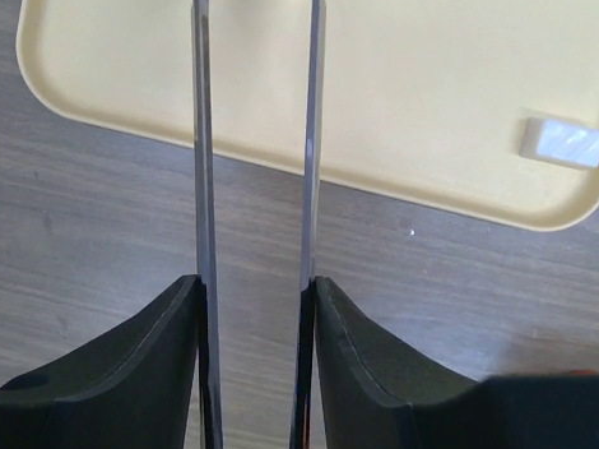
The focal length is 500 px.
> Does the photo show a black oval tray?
No.
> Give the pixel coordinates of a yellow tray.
(440,68)
